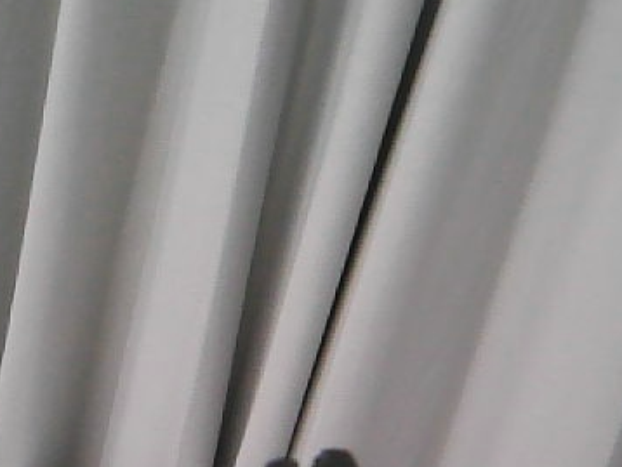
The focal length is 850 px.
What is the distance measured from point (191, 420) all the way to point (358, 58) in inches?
11.99

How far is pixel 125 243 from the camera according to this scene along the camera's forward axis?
0.69m

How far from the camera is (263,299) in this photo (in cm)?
67.8

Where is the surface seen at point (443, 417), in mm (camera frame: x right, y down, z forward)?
(110, 152, 702)

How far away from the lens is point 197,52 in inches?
25.58

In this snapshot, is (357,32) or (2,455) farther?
(2,455)

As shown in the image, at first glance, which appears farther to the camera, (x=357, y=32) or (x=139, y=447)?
(x=139, y=447)

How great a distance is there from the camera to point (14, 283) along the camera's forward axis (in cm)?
70.5

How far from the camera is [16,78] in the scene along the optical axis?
0.68 m

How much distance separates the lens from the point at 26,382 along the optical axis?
2.229ft

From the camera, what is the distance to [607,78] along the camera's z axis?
2.127 feet

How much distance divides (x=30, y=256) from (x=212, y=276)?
142 millimetres

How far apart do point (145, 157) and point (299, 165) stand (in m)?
0.12

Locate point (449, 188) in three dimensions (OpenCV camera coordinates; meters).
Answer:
(0.104, -0.034, 0.650)

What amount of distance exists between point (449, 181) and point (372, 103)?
0.08 meters

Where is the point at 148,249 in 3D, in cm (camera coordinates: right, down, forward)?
(-12.9, 1.3, 67.8)

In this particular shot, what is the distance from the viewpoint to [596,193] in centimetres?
64.8

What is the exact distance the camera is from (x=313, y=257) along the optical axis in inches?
25.37

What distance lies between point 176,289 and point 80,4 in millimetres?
218

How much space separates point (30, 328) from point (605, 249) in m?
0.44
